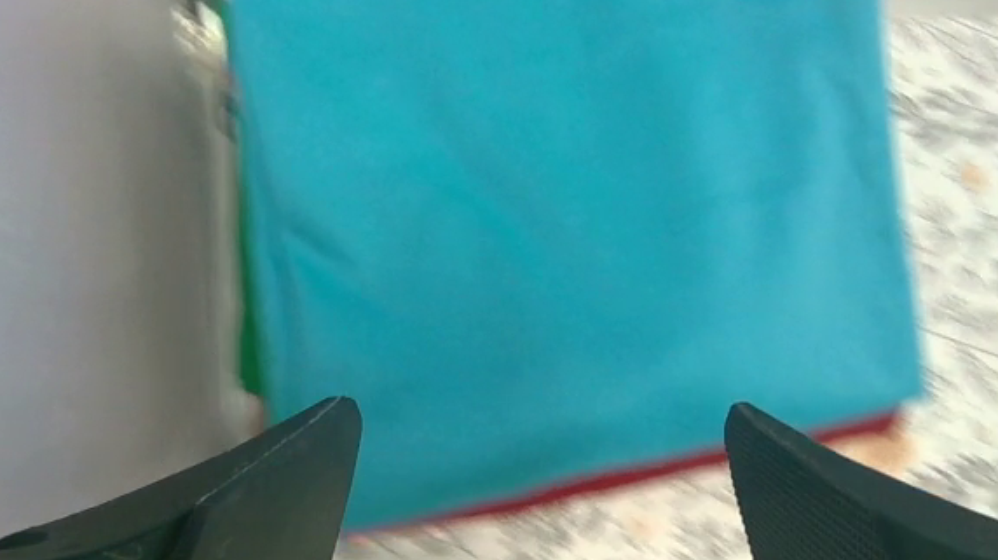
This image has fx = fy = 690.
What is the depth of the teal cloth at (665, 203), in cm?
25.4
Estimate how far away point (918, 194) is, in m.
0.37
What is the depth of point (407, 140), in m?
0.24
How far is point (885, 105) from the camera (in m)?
0.26
